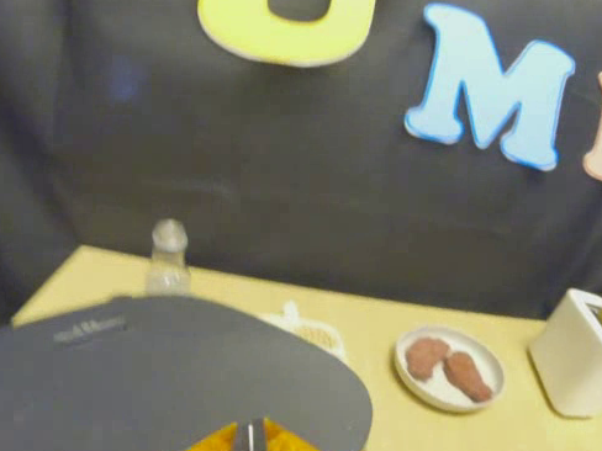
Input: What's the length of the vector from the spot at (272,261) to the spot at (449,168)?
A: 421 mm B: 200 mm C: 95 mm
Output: A
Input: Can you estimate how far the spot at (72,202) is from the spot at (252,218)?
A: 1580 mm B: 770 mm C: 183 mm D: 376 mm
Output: D
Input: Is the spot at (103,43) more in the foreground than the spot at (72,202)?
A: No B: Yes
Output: B
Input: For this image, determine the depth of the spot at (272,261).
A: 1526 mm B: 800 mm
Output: B
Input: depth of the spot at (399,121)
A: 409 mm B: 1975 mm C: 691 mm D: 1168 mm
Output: C
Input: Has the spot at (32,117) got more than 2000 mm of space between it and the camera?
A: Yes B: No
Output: B
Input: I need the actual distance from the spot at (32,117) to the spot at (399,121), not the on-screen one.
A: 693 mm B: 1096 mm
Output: A
